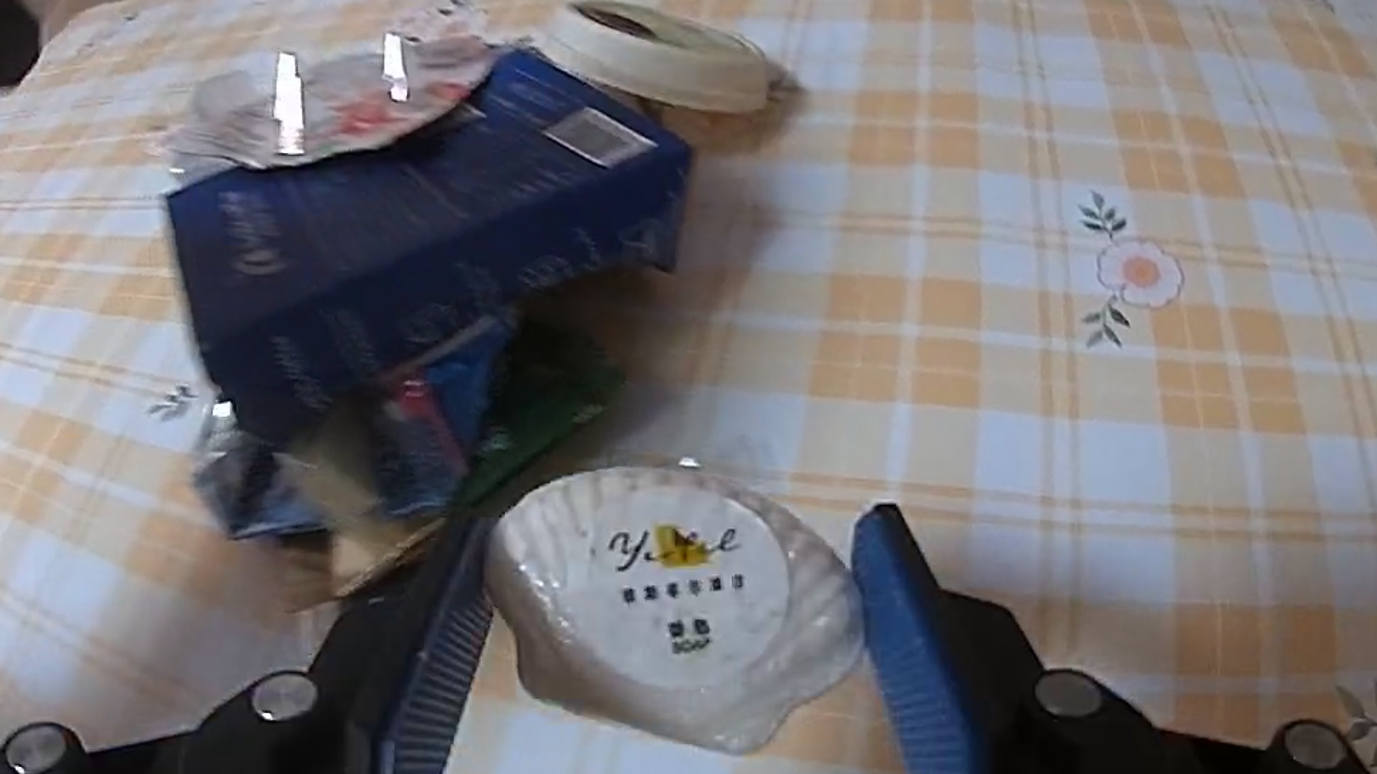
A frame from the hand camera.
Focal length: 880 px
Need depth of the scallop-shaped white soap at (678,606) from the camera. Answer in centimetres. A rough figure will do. Around 11 cm.
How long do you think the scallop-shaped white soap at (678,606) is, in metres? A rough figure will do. Best guess, 0.05 m.
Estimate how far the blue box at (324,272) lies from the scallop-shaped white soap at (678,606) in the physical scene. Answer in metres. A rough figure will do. approx 0.15 m
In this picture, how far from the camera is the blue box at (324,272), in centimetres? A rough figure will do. I'd estimate 22 cm.
